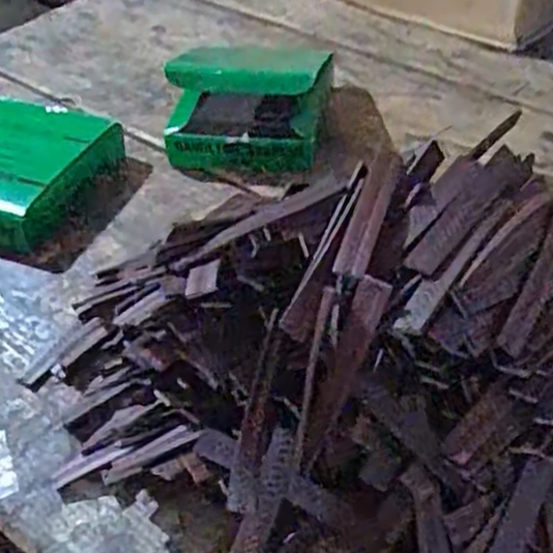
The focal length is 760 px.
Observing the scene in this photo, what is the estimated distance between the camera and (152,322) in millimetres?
354

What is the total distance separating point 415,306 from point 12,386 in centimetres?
24.2

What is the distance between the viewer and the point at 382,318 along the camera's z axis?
0.324m

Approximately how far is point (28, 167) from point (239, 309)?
10.08 inches

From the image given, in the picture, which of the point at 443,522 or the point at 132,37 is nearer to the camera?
the point at 443,522

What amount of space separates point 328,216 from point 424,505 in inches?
5.43

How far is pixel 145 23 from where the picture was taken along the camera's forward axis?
79.7cm

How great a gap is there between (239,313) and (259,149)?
0.250 m

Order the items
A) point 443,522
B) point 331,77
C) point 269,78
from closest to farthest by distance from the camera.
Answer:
point 443,522
point 269,78
point 331,77

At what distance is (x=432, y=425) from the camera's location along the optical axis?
1.101 ft

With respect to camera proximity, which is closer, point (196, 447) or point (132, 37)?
point (196, 447)

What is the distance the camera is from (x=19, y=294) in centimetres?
48.7

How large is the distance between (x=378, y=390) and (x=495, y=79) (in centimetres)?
40.8

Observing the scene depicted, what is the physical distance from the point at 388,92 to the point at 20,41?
1.292 feet

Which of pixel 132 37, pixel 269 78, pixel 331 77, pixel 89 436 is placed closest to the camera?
pixel 89 436

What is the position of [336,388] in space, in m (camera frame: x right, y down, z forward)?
(0.026, 0.050, 0.334)

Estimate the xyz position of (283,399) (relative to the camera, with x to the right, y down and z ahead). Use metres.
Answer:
(0.003, 0.056, 0.339)

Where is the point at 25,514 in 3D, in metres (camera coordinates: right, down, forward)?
(-0.125, 0.119, 0.367)

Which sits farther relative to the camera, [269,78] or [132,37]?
[132,37]

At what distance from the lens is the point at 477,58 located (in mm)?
677

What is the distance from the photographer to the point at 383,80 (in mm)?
685

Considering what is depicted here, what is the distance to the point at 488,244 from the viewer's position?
13.30 inches

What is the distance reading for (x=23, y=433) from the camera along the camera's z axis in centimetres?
40.4
